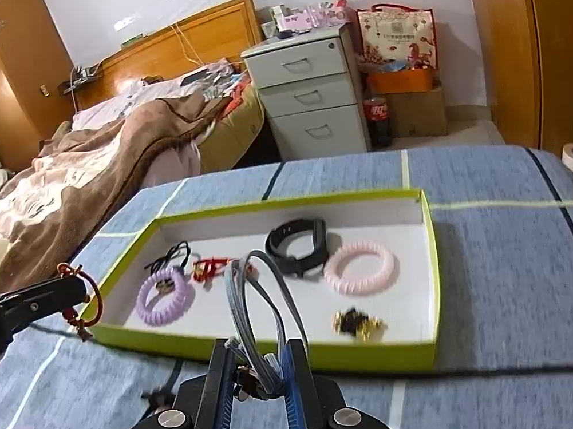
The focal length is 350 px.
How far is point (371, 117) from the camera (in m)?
1.356
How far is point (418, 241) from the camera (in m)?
0.262
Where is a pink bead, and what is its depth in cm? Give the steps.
Location: (379, 279)
Opposite edges: (324, 268), (394, 268)
Apparent size = 394 − 324 = 70 px
Actual size ≈ 5.2 cm
Distance from the camera = focal length × actual size / apparent size = 350 × 5.2 / 70 = 26.0 cm
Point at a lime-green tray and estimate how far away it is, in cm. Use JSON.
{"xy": [408, 305], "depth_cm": 22.1}
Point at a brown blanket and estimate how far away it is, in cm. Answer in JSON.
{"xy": [39, 227], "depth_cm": 77.5}
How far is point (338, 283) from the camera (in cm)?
24.8
